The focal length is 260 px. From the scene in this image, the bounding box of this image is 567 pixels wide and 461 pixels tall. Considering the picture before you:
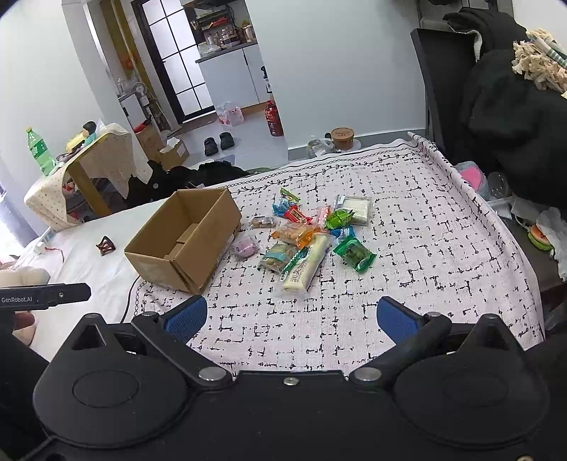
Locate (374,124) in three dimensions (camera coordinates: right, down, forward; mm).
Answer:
(525, -685, 1502)

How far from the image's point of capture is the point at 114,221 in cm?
77.4

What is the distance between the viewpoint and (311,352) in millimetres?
331

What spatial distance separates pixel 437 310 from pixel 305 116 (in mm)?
1446

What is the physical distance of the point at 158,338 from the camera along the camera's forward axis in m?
0.070

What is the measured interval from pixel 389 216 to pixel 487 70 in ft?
1.246

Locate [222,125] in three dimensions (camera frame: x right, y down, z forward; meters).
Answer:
(-0.723, -1.147, 2.567)

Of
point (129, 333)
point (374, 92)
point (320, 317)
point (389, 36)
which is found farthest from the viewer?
point (374, 92)

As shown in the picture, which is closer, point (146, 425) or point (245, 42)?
point (146, 425)

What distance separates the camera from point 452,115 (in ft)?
1.460

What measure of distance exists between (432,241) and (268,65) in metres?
1.361

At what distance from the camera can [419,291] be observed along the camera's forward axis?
0.347 metres

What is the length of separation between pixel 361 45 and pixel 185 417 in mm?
1610

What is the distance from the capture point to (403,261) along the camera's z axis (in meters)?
0.397

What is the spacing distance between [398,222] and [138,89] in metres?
3.337

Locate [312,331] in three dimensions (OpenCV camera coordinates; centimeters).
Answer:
(3.0, 13.7, 35.3)

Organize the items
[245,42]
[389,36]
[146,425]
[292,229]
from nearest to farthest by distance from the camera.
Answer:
[146,425] < [292,229] < [389,36] < [245,42]

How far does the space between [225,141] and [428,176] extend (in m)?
1.859

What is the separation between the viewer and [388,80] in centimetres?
128.8

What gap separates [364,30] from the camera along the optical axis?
1090 millimetres

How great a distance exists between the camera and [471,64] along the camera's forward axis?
415mm

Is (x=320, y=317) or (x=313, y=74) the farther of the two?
(x=313, y=74)

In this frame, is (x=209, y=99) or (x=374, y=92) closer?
(x=374, y=92)
